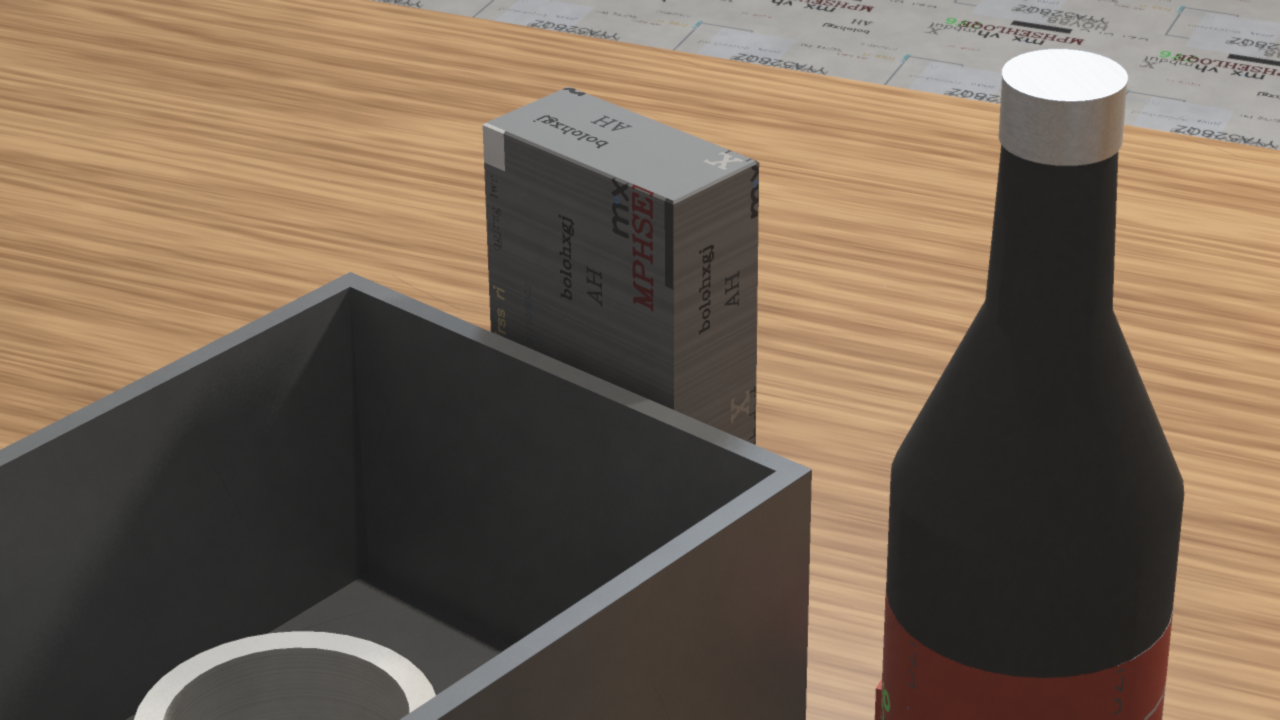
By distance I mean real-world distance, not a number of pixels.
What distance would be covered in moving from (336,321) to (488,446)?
0.227ft

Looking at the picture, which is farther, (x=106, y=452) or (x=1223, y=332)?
(x=1223, y=332)

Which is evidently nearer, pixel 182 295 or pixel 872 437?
pixel 872 437

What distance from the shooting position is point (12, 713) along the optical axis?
3.064 feet

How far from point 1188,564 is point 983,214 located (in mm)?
283

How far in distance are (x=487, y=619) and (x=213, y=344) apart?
141 mm

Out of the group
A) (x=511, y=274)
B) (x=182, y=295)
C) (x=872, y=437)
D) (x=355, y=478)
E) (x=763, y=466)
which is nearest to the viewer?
(x=763, y=466)

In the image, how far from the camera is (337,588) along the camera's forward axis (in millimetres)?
1041

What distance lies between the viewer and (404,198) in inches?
51.87

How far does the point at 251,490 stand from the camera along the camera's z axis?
0.988 m

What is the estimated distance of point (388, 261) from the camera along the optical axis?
49.80 inches

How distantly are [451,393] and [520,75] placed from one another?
18.82 inches

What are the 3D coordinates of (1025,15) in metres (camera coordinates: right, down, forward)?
(0.474, -0.423, 3.586)

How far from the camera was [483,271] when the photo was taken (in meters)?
1.256

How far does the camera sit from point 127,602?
0.958m

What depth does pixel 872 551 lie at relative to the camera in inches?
41.95

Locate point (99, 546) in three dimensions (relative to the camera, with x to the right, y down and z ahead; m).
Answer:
(-0.174, 0.060, 0.940)
